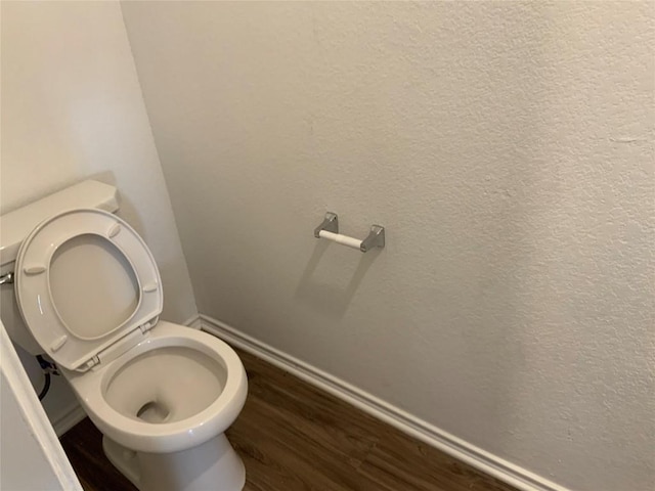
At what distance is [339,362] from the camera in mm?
1812

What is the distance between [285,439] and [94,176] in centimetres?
100

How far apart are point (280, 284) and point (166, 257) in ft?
1.57

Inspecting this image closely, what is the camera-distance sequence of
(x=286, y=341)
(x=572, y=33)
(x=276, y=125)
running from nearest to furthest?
(x=572, y=33)
(x=276, y=125)
(x=286, y=341)

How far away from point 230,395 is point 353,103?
2.49ft

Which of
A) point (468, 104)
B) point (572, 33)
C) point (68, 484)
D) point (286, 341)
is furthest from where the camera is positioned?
point (286, 341)

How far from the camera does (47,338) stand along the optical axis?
141 cm

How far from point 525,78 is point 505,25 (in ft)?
0.34

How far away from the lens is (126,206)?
1807mm

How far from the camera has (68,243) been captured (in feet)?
4.76

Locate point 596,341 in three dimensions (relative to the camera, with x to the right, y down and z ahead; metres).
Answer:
(0.58, 0.21, 1.21)

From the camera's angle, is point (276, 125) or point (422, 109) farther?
point (276, 125)

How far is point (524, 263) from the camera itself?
48.0 inches

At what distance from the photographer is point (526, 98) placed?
1052 millimetres

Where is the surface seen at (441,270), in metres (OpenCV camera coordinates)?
(0.28, 0.06, 1.37)

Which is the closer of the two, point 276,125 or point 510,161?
point 510,161

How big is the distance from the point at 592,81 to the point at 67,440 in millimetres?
1789

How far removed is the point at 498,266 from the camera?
4.14 feet

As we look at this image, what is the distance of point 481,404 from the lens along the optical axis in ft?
4.95

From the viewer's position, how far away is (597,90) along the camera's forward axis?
97 cm

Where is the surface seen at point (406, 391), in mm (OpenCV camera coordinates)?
(237, 435, 1676)

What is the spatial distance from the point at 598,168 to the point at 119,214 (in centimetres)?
124

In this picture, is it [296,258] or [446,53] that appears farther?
[296,258]
